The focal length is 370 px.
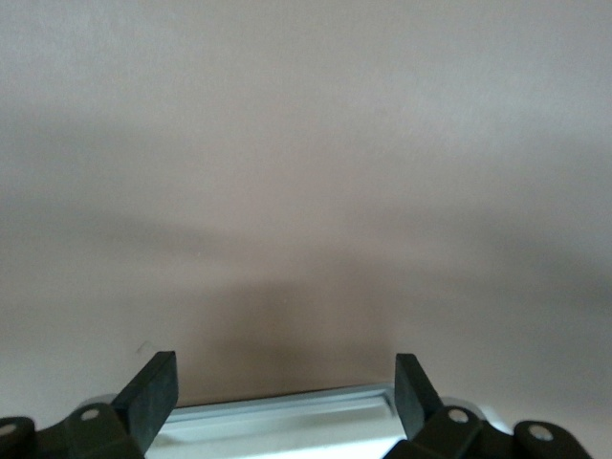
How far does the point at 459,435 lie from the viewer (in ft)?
0.321

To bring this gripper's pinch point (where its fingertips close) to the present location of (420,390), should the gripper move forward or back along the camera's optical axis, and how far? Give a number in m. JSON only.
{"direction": "back", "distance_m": 0.044}

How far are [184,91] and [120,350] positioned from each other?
0.268 m

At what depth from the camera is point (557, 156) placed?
0.353 meters

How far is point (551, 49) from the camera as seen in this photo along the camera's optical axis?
0.326m

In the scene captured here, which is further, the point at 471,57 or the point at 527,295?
the point at 527,295

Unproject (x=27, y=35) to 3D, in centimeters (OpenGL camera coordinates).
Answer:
(-22.8, 16.0, -29.9)

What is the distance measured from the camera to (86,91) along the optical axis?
0.312m

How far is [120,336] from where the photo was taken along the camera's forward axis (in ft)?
1.241

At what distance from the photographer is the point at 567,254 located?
0.383 m

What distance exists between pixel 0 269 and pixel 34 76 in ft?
0.603

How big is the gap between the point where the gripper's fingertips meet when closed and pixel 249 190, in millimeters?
212

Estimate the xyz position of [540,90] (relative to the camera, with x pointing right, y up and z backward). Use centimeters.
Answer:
(21.1, 13.1, -33.5)

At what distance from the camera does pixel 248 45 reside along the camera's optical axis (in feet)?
1.018

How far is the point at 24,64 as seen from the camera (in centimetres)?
30.4

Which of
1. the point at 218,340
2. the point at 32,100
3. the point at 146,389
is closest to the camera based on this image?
the point at 146,389

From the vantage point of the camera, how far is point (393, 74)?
32.4 cm

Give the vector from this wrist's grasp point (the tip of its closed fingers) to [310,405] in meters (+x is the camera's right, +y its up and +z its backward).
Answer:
(0.012, -0.124, -0.235)

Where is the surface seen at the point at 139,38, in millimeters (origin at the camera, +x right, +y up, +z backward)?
(-141, 161, -304)

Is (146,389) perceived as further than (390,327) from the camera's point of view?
No

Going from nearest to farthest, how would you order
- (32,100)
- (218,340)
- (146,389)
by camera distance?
(146,389)
(32,100)
(218,340)

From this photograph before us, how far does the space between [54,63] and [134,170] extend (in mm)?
104

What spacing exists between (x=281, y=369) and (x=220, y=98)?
0.921 feet

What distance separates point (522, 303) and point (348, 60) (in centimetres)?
30.8

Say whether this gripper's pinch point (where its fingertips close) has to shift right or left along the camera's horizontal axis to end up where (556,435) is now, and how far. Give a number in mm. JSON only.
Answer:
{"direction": "right", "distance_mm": 75}

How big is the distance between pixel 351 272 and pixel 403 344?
0.344ft

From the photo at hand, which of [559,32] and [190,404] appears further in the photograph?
[190,404]
